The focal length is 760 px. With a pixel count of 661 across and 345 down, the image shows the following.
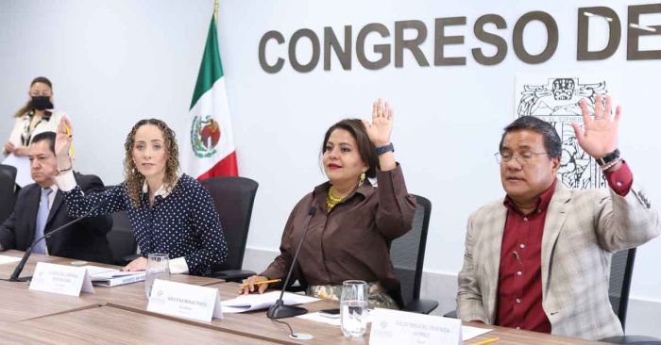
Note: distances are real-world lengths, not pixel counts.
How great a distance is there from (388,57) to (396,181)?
2.20 meters

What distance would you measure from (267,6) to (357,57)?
0.84 meters

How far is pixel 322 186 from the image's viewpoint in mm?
2844

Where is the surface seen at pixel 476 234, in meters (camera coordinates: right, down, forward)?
(0.48, 0.20, 2.49)

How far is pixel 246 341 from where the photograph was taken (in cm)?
183

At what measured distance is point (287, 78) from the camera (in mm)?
5027

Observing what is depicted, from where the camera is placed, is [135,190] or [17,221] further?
[17,221]

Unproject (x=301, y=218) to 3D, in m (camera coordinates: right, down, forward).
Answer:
(-0.11, 0.17, 2.82)

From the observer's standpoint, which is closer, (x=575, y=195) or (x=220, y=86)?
(x=575, y=195)

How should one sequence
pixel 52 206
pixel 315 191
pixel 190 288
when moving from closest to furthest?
pixel 190 288 < pixel 315 191 < pixel 52 206

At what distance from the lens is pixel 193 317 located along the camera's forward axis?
6.73ft

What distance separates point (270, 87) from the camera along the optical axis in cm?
512

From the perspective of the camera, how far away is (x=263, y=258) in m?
5.19

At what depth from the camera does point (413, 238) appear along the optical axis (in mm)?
2740

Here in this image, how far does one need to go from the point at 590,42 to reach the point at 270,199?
7.63ft

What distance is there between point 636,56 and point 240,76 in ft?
8.58

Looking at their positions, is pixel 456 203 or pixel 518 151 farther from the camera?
pixel 456 203

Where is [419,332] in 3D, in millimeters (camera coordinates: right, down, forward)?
(199, 356, 1689)

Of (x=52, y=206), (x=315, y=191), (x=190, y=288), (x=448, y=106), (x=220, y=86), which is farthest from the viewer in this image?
(x=220, y=86)

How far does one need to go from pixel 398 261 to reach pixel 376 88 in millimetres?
2060

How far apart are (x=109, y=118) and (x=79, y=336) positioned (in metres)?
4.45

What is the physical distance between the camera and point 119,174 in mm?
5965

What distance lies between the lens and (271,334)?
1896 mm
